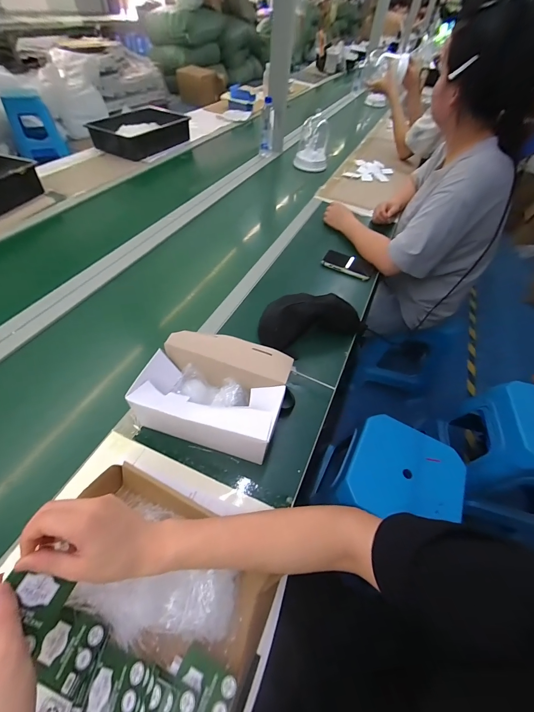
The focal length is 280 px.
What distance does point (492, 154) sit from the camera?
2.269 feet

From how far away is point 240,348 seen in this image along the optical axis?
0.530 meters

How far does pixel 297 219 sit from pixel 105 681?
115.7cm

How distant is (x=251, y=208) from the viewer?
1527mm

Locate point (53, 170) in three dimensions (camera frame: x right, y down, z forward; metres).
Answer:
(-0.871, -0.759, 1.164)

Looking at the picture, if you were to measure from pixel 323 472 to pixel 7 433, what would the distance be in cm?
113.1

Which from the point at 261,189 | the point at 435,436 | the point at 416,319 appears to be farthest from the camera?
the point at 261,189

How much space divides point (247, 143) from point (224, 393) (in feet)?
6.457

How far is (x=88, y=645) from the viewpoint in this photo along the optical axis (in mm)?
329

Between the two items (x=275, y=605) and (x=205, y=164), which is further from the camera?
(x=205, y=164)

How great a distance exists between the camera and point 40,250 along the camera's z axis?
1069 millimetres

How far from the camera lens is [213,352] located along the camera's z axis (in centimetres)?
52.4

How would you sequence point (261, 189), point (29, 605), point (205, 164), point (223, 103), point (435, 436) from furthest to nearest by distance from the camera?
point (205, 164) > point (223, 103) > point (261, 189) > point (435, 436) > point (29, 605)

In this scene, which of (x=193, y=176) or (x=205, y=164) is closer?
(x=193, y=176)

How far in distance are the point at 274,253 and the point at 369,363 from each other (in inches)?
31.60

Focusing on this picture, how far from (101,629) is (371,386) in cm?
134.0

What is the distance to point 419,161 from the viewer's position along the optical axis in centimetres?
139.0

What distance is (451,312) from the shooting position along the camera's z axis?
3.325ft

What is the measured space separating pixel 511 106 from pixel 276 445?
977mm

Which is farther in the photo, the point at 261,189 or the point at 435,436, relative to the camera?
the point at 261,189

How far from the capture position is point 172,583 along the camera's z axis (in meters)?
0.361

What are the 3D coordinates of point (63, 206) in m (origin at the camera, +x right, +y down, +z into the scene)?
(-0.723, -0.533, 1.012)

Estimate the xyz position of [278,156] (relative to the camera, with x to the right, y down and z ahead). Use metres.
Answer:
(0.056, -0.992, 1.415)
